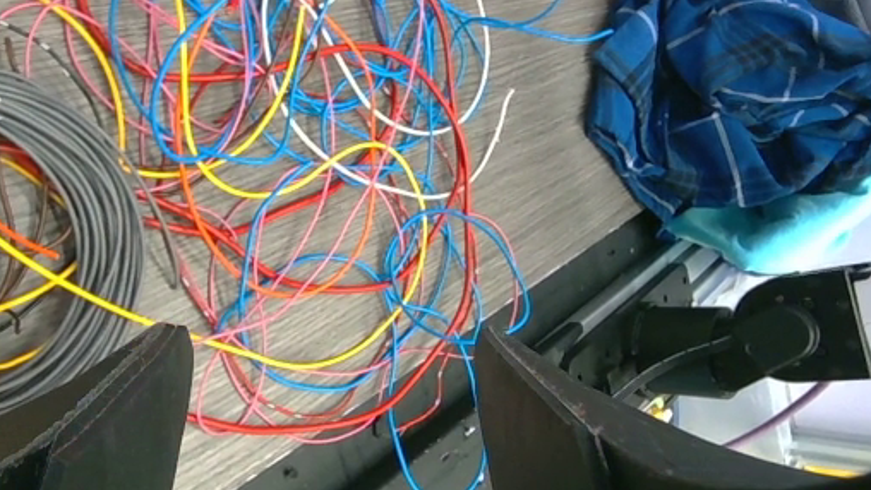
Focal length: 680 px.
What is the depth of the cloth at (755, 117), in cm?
52.1
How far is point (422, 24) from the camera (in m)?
0.338
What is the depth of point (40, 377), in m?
0.219
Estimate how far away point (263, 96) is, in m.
0.284
